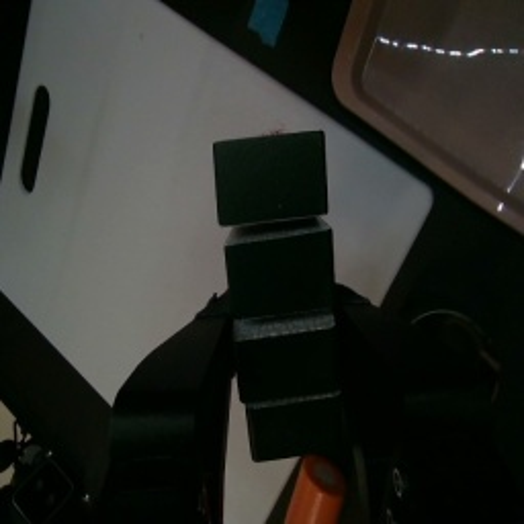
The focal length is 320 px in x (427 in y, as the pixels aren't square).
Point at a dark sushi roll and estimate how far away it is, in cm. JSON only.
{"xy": [275, 185], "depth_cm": 10.1}
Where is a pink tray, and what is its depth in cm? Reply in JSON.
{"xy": [441, 82], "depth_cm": 19.4}
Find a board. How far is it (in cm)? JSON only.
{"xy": [144, 185], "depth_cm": 28.1}
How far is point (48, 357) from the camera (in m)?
0.350
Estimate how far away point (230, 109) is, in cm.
24.4
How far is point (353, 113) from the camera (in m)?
0.212
